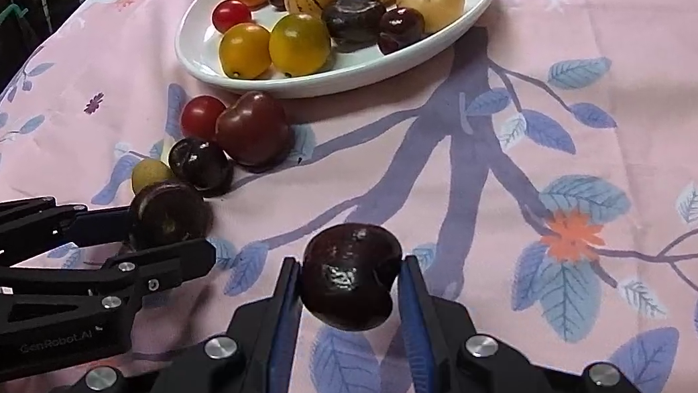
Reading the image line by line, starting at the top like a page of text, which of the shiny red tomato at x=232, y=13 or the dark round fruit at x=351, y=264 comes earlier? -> The shiny red tomato
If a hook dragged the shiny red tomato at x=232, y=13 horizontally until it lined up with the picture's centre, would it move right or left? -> Right
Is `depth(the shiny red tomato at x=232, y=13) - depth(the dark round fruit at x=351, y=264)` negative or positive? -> Positive
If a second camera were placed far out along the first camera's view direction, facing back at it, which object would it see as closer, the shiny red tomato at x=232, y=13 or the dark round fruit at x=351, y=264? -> The shiny red tomato
